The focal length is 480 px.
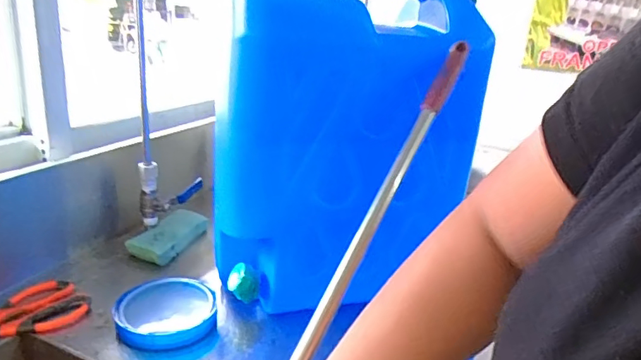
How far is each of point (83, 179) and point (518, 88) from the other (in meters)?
1.56

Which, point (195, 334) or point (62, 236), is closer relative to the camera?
point (195, 334)

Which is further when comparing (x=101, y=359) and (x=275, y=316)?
(x=275, y=316)

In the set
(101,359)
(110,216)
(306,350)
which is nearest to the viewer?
(306,350)

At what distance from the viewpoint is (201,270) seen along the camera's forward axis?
0.80m

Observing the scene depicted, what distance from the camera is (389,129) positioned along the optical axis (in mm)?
573

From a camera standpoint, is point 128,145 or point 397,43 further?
point 128,145

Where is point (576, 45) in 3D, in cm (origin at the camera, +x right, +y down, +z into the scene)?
(90.7, -47.8, 173.4)

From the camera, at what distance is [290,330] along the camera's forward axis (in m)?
0.60

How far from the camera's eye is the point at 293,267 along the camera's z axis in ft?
1.96

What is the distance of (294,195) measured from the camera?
0.56 meters

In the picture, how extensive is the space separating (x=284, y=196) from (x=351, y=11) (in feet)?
0.73

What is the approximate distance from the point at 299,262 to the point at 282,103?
0.20m

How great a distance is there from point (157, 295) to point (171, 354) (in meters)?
0.10

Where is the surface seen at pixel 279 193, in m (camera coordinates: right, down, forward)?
(-0.048, 0.016, 0.559)

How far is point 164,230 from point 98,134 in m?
0.19

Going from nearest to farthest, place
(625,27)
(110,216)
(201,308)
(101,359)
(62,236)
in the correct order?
(101,359)
(201,308)
(62,236)
(110,216)
(625,27)

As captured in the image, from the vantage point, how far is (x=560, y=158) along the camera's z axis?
0.26 meters

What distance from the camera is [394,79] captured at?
21.97 inches

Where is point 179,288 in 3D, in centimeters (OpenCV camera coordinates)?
(-18.8, 14.6, 63.3)

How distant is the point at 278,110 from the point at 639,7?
1.63 meters

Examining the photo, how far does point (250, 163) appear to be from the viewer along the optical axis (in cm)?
53.8

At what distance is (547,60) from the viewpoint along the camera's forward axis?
177.9 cm
